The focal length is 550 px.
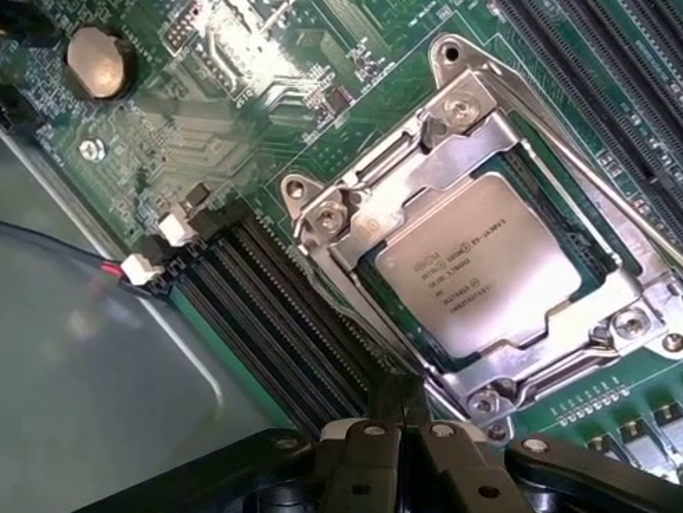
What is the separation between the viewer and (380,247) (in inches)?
5.92

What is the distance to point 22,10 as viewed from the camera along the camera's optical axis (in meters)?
0.158

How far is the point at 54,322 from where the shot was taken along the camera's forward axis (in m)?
0.154

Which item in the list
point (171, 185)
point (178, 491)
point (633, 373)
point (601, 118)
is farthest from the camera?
point (171, 185)

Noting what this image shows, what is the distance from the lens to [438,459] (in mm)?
100

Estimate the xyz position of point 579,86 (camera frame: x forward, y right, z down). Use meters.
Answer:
(0.126, 0.056, -0.040)

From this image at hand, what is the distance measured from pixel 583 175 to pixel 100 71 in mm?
137

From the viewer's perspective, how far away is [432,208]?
5.60 inches

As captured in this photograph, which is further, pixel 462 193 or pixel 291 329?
pixel 291 329

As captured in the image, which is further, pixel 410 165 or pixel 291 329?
pixel 291 329

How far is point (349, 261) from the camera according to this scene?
154 mm

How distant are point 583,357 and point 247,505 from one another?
0.096 meters

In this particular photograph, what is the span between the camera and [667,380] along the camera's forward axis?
14.5cm

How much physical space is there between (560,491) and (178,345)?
128 mm

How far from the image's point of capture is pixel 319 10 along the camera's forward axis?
0.141 metres

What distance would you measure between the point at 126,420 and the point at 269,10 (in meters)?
0.119

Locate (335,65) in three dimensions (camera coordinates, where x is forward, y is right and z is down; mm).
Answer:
(144, -1, -51)

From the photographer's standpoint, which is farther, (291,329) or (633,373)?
(291,329)

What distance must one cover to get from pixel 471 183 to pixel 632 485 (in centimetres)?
7.5

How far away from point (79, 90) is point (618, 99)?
150 mm

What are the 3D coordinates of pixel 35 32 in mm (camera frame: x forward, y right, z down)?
(159, -90, -66)

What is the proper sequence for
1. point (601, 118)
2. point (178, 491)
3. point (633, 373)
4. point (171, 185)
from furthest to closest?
1. point (171, 185)
2. point (633, 373)
3. point (601, 118)
4. point (178, 491)

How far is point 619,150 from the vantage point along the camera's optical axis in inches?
4.99
